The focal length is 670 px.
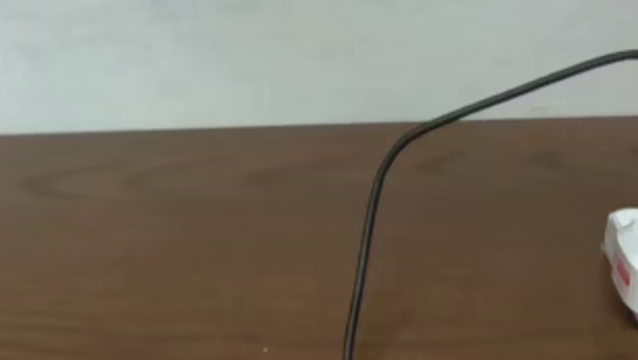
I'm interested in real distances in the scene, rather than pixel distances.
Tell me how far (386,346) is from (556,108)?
34.6 cm

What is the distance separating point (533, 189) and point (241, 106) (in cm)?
28.7

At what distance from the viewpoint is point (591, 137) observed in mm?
538

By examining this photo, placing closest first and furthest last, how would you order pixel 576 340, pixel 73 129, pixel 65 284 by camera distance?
pixel 576 340 < pixel 65 284 < pixel 73 129

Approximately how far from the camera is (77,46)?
0.624m

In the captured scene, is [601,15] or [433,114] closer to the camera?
[601,15]

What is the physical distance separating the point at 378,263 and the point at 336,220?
2.41 inches

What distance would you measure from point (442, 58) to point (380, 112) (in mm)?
74

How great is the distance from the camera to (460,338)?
0.343 meters

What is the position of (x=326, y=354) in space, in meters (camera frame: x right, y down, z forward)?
(0.004, 0.091, 0.343)

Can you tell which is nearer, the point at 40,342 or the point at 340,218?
the point at 40,342

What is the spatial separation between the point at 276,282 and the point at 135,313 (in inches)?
3.30

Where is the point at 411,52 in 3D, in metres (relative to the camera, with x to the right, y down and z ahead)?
(0.081, -0.110, 0.593)

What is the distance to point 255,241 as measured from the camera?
450mm

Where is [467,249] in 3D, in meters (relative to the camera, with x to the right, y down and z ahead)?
(0.093, 0.044, 0.414)

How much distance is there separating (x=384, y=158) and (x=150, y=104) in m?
0.240

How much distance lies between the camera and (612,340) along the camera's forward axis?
33.0 cm

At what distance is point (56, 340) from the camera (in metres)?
0.377

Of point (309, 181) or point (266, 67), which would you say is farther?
point (266, 67)

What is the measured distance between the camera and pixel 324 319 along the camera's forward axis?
369 millimetres

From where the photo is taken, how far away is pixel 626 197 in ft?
1.480

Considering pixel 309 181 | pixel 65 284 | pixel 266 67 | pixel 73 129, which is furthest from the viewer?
pixel 73 129

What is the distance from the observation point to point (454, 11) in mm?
573
